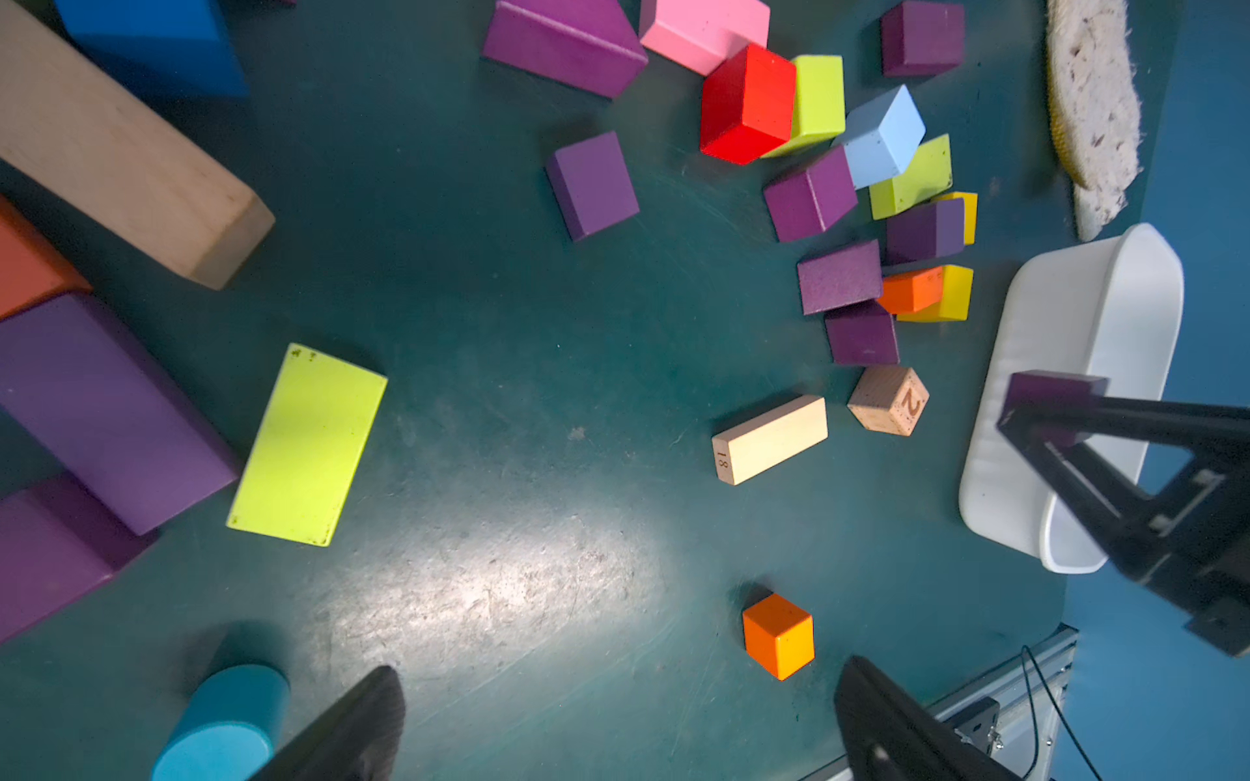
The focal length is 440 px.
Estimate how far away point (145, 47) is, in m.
0.109
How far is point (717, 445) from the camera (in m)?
0.239
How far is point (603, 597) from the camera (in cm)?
22.6
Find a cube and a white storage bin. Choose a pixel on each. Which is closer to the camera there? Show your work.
Cube: at (595, 183), depth ≈ 17.5 cm
White storage bin: at (1097, 316), depth ≈ 29.7 cm
Depths: 17.5 < 29.7
Answer: cube
